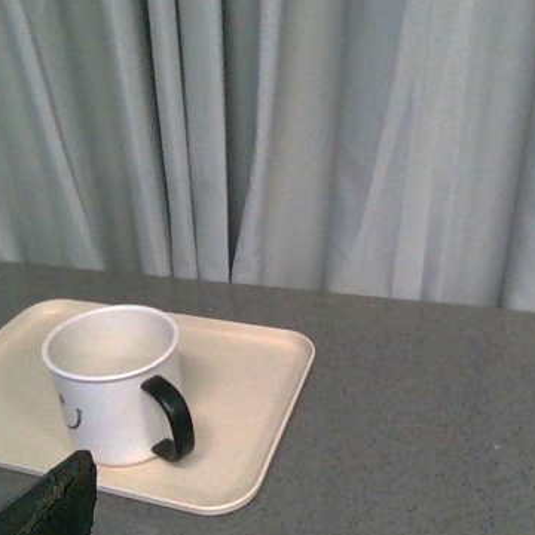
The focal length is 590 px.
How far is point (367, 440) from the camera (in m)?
0.467
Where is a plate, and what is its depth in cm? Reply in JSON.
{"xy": [248, 406], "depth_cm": 50.3}
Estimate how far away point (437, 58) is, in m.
0.502
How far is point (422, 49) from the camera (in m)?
0.495
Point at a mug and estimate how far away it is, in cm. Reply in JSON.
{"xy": [110, 378], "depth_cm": 39.4}
